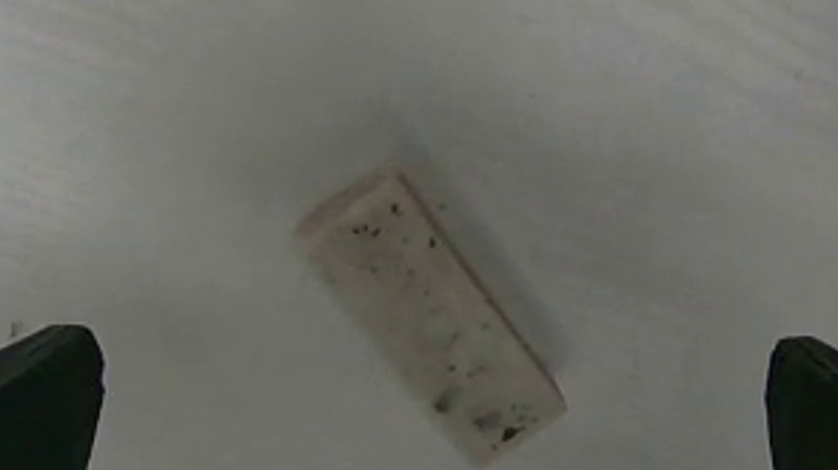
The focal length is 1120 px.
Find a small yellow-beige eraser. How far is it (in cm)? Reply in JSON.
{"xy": [380, 252], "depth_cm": 18.1}
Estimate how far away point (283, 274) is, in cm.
19.1
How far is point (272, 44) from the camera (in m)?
0.177
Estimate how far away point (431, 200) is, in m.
0.190
